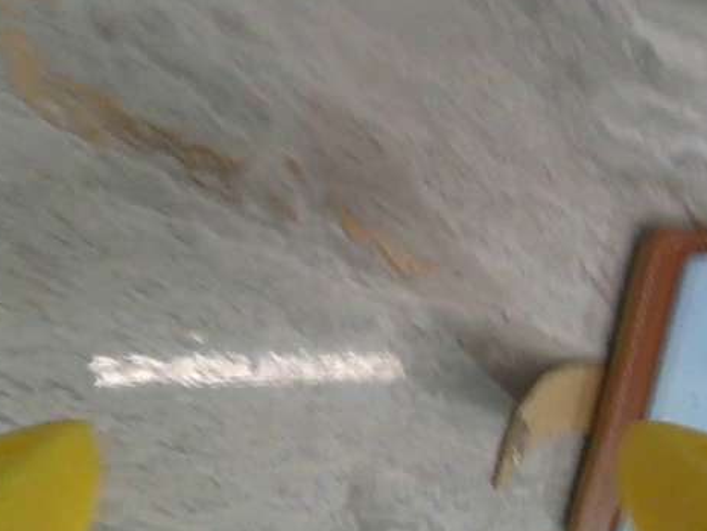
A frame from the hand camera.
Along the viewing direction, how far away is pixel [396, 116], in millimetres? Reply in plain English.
Close to 135 millimetres.

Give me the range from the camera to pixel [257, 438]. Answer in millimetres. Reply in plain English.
I'd estimate 150 millimetres.

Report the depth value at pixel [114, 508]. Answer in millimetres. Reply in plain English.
That's 145 millimetres.

